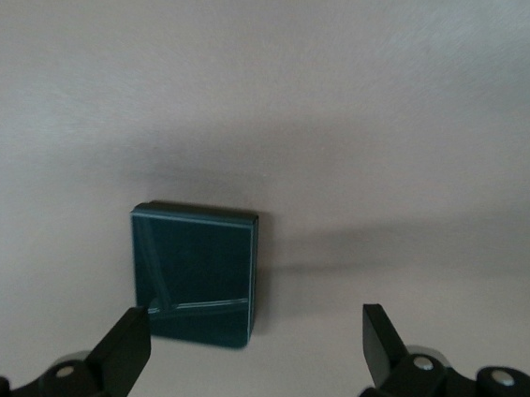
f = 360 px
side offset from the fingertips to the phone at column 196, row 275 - 4 centimeters to the left
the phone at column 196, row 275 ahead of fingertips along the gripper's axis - 4 centimeters
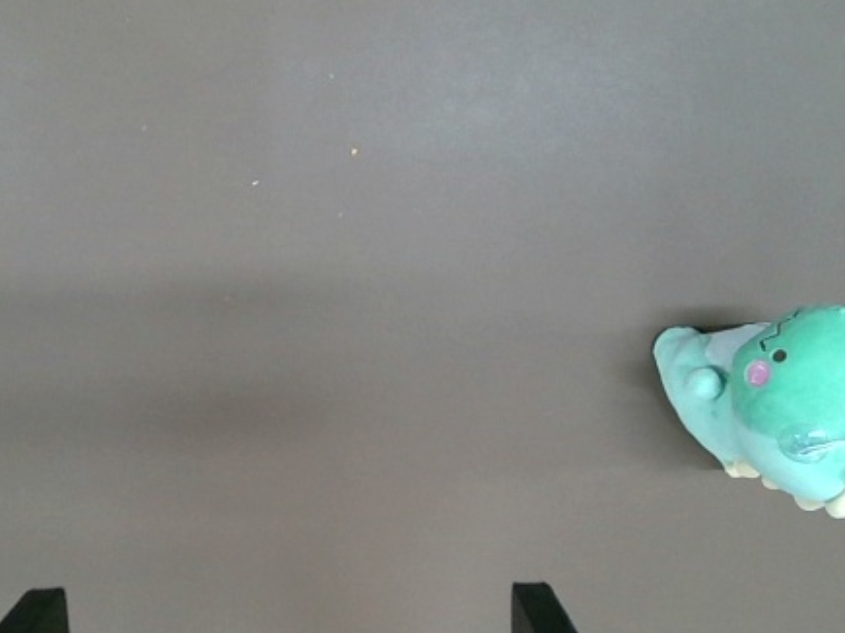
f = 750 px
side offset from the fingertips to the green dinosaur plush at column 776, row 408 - 28 centimeters to the right
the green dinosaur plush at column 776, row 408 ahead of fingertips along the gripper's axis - 29 centimeters
